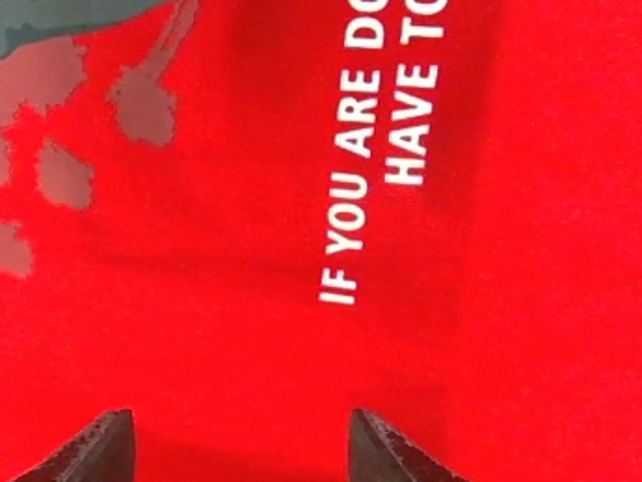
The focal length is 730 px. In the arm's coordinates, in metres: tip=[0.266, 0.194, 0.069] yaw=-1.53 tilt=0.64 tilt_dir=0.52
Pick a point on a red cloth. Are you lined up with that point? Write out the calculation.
Red cloth: pixel (590, 322)
Spot straight below the gripper: (298, 356)
Error right in the picture: about 0.069 m
Error up in the picture: about 0.015 m
Picture right, in the arm's axes = (cos(yaw), sin(yaw)) = (cos(-1.53), sin(-1.53)) = (0.041, -0.999)
Picture up, in the arm's axes = (-sin(yaw), cos(yaw)) = (0.999, 0.041)
Move = error right * picture right + error up * picture up = 0.069 * (0.041, -0.999) + 0.015 * (0.999, 0.041) = (0.018, -0.068) m
Goal = tip + move = (0.266, 0.194) + (0.018, -0.068) = (0.284, 0.126) m
Length of the move = sqrt(0.018^2 + (-0.068)^2) = 0.070 m
Lined up (within 0.02 m)? 0.070 >= 0.02, so no
